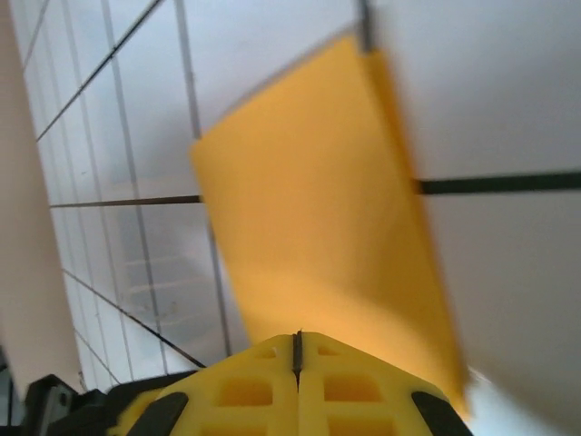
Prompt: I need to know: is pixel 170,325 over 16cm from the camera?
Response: Yes

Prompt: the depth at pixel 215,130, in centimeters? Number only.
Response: 15.6

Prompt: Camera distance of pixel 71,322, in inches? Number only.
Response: 23.8

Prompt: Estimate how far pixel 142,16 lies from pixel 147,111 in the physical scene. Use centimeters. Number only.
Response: 5.0

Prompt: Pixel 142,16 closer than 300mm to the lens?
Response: Yes

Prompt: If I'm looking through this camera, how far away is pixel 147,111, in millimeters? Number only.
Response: 210

